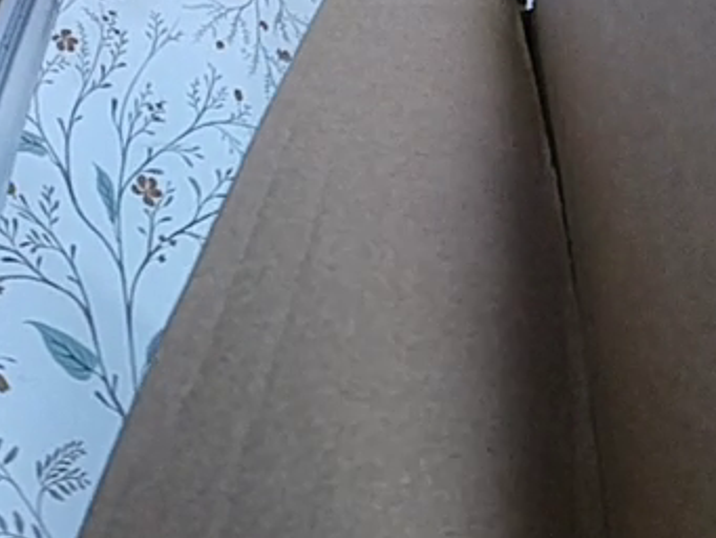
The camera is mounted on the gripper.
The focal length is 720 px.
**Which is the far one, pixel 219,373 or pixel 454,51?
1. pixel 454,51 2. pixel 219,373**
1.

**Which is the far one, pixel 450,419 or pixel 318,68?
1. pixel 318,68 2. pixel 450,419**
1.

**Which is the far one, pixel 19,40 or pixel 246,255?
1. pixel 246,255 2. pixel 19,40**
2.

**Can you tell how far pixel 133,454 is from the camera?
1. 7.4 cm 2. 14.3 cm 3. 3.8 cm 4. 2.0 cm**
1.

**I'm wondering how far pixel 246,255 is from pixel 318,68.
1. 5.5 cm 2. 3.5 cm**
1.

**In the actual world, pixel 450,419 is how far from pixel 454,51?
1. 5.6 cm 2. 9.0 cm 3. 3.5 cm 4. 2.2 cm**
2.

